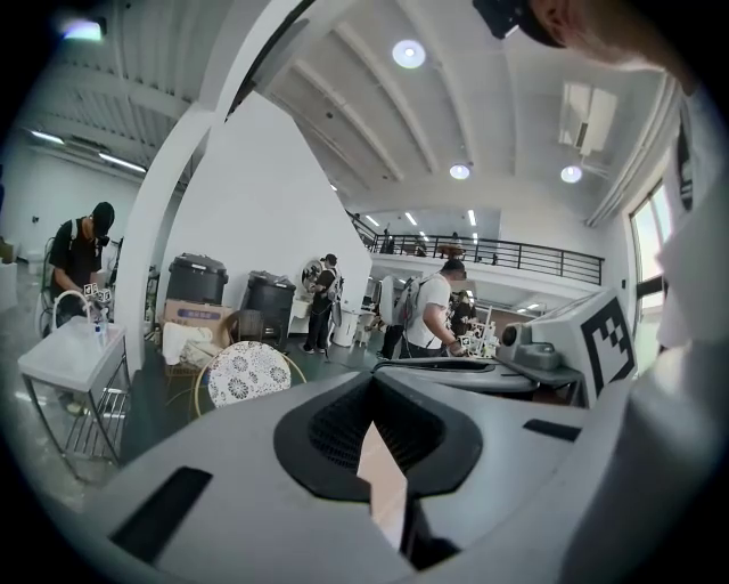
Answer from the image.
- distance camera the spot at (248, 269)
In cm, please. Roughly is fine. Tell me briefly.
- It's 218 cm away.
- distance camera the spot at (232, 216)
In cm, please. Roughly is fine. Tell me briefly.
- It's 186 cm away.
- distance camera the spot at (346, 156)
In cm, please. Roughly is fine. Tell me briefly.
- It's 545 cm away.
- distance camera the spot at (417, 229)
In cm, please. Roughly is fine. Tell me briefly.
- It's 685 cm away.
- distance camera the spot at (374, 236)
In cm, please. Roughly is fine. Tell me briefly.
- It's 674 cm away.
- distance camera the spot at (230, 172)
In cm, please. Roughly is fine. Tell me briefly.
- It's 167 cm away.
